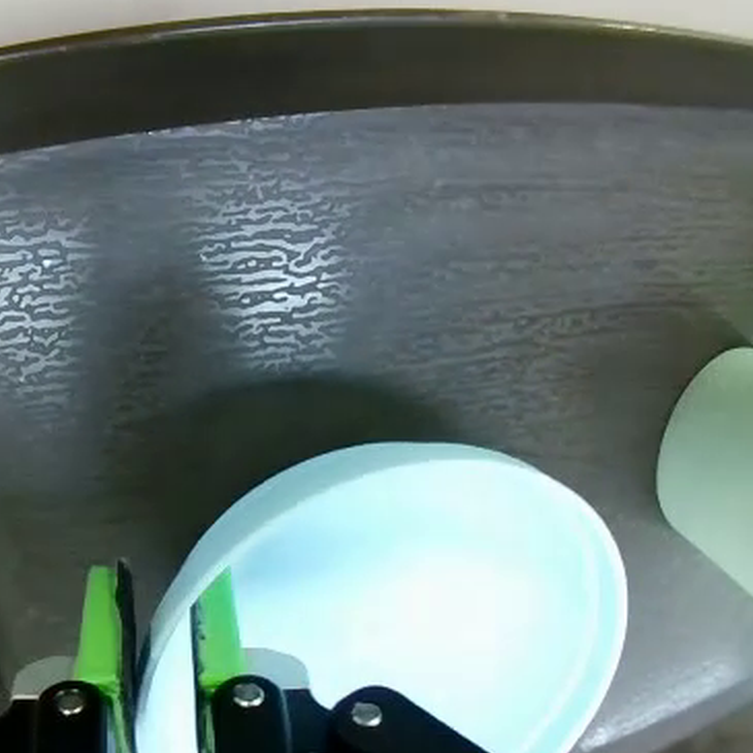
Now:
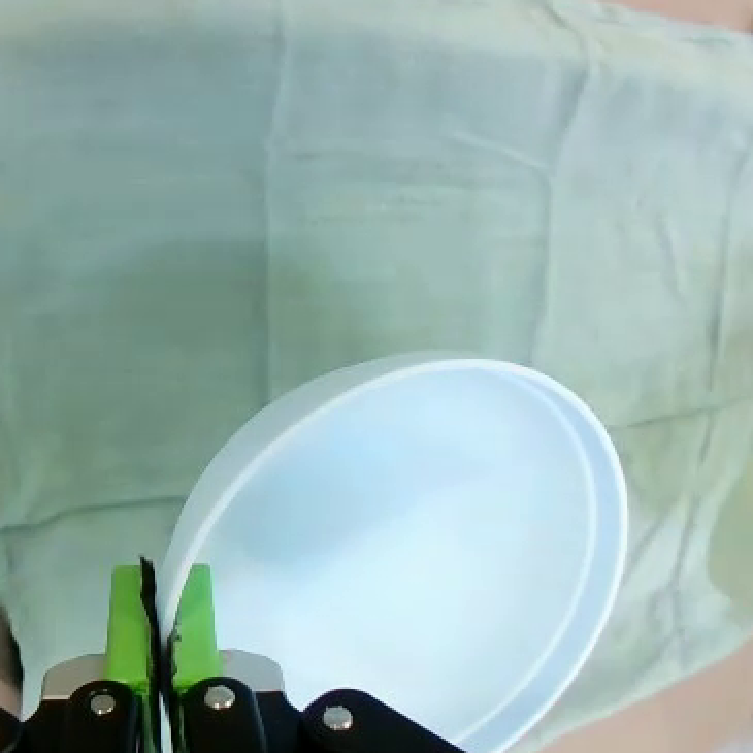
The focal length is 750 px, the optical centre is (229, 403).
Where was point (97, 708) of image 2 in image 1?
on the gripper
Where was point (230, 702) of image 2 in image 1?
on the gripper
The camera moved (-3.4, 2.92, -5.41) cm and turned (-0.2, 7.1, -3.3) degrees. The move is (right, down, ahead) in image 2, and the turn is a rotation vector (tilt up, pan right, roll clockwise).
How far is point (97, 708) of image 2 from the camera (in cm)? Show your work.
Same point in image 1: it moves with the camera, so can't triangulate
Depth ≈ 10.4 cm
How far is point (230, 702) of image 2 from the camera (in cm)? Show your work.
Same point in image 1: it moves with the camera, so can't triangulate
Depth ≈ 10.6 cm
